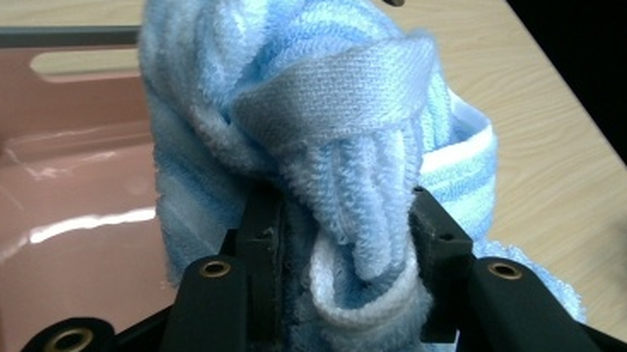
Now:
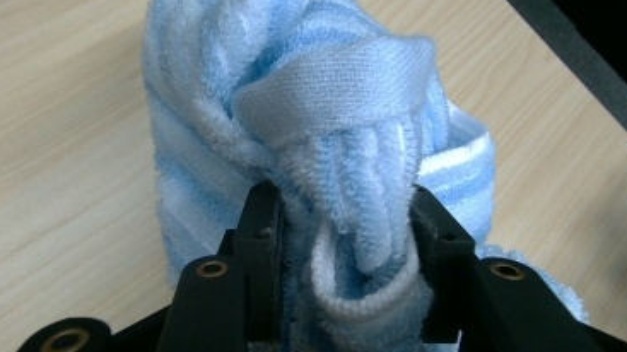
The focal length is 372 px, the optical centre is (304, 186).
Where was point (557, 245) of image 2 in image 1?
[596, 233]
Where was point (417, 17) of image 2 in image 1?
[524, 88]
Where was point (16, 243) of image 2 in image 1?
hidden
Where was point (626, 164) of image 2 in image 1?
out of view
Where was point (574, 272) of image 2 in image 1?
[606, 252]
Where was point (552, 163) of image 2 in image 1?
[595, 190]
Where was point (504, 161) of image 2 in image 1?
[567, 176]
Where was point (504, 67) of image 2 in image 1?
[570, 132]
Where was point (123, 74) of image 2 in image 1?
hidden
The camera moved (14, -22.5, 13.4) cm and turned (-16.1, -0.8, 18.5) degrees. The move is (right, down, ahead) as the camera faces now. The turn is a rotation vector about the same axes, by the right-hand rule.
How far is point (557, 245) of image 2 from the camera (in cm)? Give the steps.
Match in image 1: (596, 233)
Lens distortion: small
With the camera's turn undone = (596, 233) rotated by (16.1, 0.8, -18.5) degrees = (599, 28)
Parallax in y = 28 − 245 = -217 px
Pixels from centre = 28 − 186 = -158 px
Depth = (focal length × move down − pixels from centre × move ahead) / parallax = (372 × (-22.5) − (-158) × 13.4) / (-217) = (-8370 − (-2117.2)) / (-217) = -6252.8 / (-217) = 28.8 cm
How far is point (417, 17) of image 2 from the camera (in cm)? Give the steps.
Match in image 1: (524, 88)
Lens distortion: small
With the camera's turn undone = (524, 88) rotated by (16.1, 0.8, -18.5) degrees = (498, -118)
Parallax in y = -118 − 17 = -135 px
Pixels from centre = -118 − 186 = -304 px
Depth = (focal length × move down − pixels from centre × move ahead) / parallax = (372 × (-22.5) − (-304) × 13.4) / (-135) = (-8370 − (-4073.6)) / (-135) = -4296.4 / (-135) = 31.8 cm
